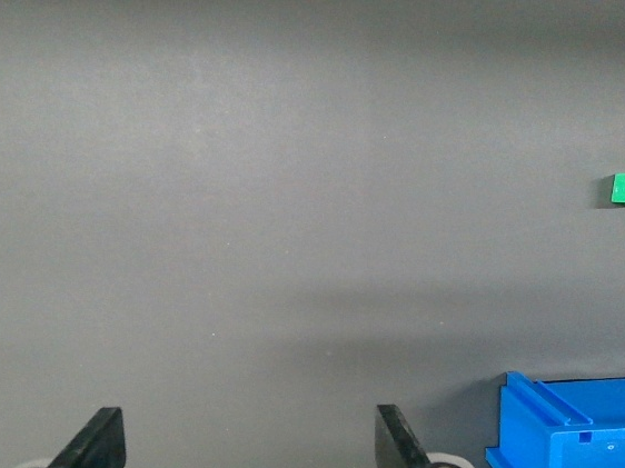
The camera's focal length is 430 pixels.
Input: For alignment with the blue bin at [565, 430], is a left correction of the hand required?
Output: No.
Input: Along the line the hand is pointing, how far ahead of the fingertips does the blue bin at [565, 430] lie (inches)?
Output: 11.0 inches.
